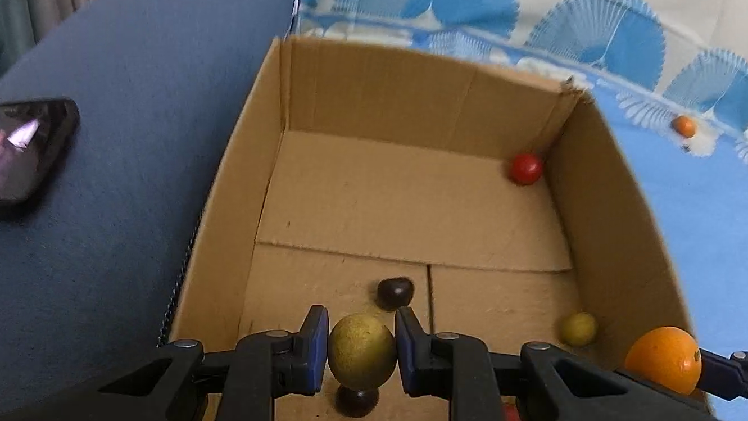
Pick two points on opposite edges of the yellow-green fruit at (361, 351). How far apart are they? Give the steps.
Actual size ≈ 2.5 cm
Opposite edges: (361, 313), (361, 390)
Apparent size = 390 - 313 = 77 px
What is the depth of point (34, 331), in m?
0.14
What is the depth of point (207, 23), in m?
0.31
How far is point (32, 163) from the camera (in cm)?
15.5
